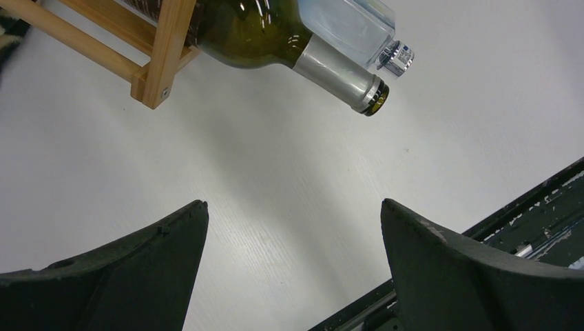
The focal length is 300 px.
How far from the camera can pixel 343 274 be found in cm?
38.7

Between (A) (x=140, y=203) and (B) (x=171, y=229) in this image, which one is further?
(A) (x=140, y=203)

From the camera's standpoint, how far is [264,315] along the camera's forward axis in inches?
14.71

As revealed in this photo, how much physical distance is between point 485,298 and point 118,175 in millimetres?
363

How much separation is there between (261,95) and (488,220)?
0.358 meters

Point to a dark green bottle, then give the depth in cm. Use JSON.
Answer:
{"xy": [266, 30], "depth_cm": 19.0}

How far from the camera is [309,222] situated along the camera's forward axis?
375mm

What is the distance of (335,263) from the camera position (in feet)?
1.259

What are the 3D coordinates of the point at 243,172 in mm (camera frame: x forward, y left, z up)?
(357, 64, -7)

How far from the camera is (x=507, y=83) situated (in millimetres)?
408

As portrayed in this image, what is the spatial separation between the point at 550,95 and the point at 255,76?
41.6cm

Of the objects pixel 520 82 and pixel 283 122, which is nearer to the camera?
pixel 283 122

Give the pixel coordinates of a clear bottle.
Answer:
[355, 23]

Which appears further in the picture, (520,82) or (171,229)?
(520,82)

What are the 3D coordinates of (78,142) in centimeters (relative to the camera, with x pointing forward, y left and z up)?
(32.5, 24.0, 2.6)

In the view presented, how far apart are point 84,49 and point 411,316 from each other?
225 mm

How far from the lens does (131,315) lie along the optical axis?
79 mm

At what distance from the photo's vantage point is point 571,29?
1.373 feet

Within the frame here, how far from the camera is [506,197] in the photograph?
1.377 feet
